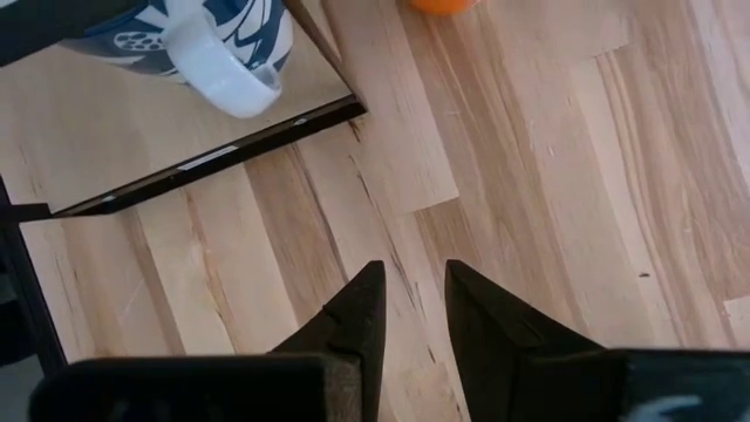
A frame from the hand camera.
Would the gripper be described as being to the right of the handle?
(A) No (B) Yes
B
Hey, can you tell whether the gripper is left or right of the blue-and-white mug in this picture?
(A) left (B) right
B
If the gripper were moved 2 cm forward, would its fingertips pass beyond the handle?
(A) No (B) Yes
A
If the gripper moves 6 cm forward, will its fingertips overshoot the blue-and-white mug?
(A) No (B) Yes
B
